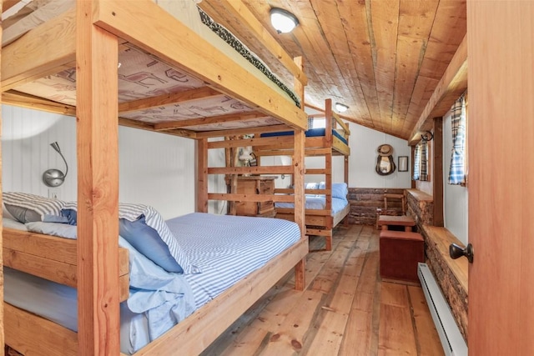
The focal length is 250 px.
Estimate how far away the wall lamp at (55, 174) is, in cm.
190.5
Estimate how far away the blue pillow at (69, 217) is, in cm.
99.3
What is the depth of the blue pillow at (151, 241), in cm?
98.9
